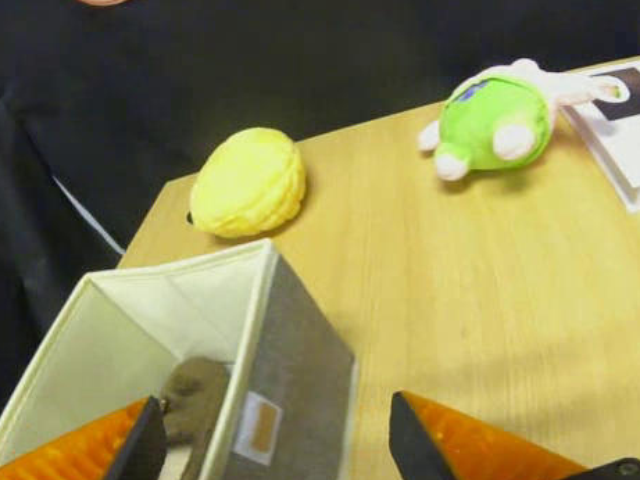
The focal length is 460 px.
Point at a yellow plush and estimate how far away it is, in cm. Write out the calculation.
Position in the image: (249, 182)
Edge pixels: (192, 185), (307, 185)
Size in pixels = 307 - 192 = 115 px
Actual size ≈ 14.3 cm
Depth = focal length * actual size / size in pixels = 460 * 14.3 / 115 = 57.2 cm
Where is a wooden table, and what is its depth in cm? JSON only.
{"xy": [524, 282], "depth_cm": 34.7}
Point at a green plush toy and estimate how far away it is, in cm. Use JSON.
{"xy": [497, 122], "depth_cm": 39.7}
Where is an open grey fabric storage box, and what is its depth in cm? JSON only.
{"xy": [281, 422], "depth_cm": 22.1}
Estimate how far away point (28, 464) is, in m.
0.091
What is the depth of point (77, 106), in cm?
89.3
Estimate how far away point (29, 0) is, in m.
0.730
